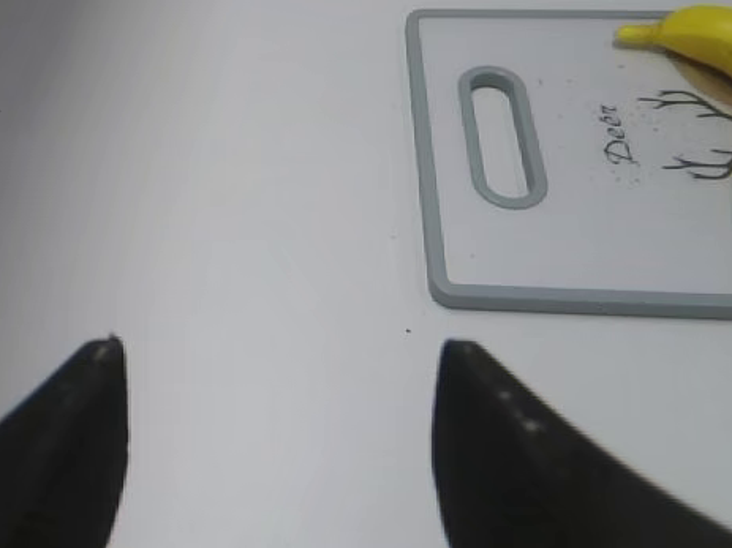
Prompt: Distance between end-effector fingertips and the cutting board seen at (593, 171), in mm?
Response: Estimated at 363 millimetres.

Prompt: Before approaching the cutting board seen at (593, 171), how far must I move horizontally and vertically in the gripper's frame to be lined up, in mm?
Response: Go 178 millimetres right and 68 millimetres down.

